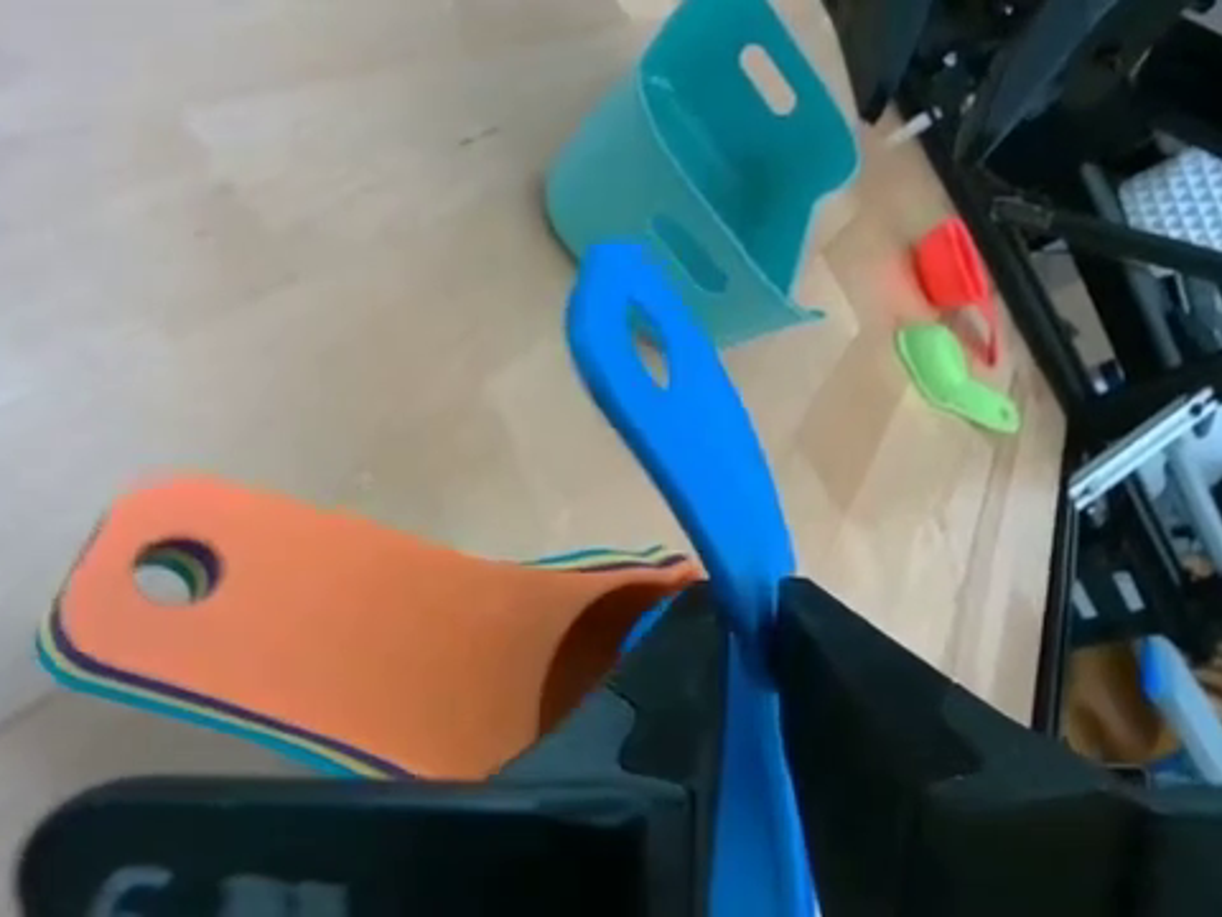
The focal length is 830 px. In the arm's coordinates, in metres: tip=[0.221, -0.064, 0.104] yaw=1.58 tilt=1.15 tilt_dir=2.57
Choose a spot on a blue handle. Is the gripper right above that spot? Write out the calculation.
Blue handle: pixel (675, 434)
Going straight down, the gripper lands at: (517, 672)
Error right in the image ≈ -0.025 m (as if seen from straight overhead; perspective puts the point's pixel right of the landing spot)
Error up in the image ≈ 0.012 m
Image right, in the arm's axes = (cos(yaw), sin(yaw)) = (cos(1.58), sin(1.58)) = (-0.009, 1.000)
Image up, in the arm's axes = (-sin(yaw), cos(yaw)) = (-1.000, -0.009)
Move = error right × image right + error up × image up = -0.025 × (-0.009, 1.000) + 0.012 × (-1.000, -0.009) = (-0.012, -0.025) m
Target = tip + move = (0.221, -0.064) + (-0.012, -0.025) = (0.209, -0.089) m
Length of the move = √((-0.012)² + (-0.025)²) = 0.028 m
Lined up (within 0.02 m)? 0.028 ≥ 0.02, so no
